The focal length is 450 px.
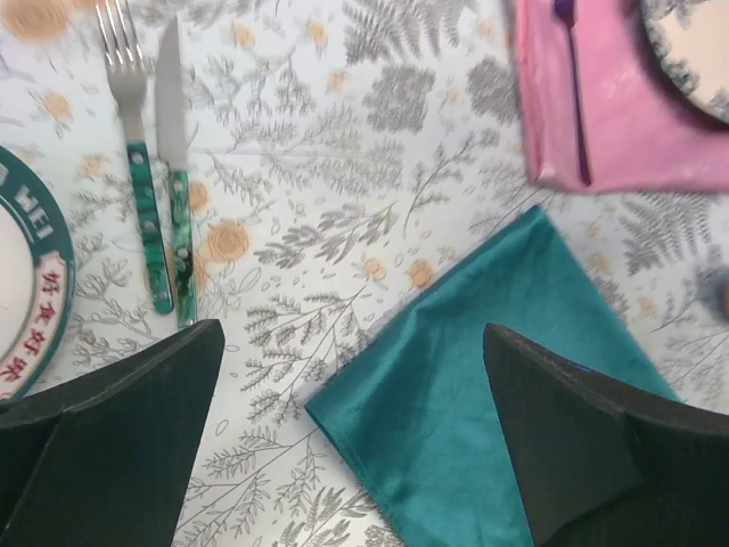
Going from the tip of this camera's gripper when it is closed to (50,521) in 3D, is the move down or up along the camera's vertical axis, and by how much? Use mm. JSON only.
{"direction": "down", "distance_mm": 20}

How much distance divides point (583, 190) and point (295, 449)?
317mm

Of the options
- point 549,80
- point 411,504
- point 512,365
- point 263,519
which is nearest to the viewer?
point 512,365

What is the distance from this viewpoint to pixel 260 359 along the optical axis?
11.83 inches

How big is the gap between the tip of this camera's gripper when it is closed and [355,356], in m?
0.171

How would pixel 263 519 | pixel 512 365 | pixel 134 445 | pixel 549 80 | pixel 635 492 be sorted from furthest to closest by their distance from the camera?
1. pixel 549 80
2. pixel 263 519
3. pixel 512 365
4. pixel 134 445
5. pixel 635 492

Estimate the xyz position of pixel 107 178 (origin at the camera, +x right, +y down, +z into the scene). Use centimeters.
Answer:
(-16.5, -6.6, 29.5)

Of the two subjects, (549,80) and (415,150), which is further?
(549,80)

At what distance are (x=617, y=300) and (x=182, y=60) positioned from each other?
0.396 m

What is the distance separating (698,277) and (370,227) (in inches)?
12.39

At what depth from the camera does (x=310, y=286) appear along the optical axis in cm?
31.7

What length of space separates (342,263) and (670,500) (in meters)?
0.272

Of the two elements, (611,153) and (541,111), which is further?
(611,153)

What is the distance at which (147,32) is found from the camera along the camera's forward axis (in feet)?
1.044

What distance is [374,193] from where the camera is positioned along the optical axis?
340 millimetres

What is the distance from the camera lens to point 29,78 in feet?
0.965

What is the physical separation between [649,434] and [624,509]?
0.051 feet

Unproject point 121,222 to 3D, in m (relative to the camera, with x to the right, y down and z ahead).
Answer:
(-0.155, -0.036, 0.293)

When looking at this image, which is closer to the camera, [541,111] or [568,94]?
[541,111]

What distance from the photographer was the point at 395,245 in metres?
0.337

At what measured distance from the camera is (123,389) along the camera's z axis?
87 millimetres

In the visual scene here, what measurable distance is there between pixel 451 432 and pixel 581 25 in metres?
0.387

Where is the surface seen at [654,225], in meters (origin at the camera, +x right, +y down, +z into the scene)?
(0.272, -0.048, 0.403)

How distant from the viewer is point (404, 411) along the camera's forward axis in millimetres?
311

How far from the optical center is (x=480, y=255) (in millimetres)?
341

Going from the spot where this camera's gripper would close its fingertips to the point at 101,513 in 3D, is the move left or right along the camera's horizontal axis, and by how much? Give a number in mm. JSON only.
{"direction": "left", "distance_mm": 45}

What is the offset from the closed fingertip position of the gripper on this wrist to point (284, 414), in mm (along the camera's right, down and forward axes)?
(-46, 73, 149)
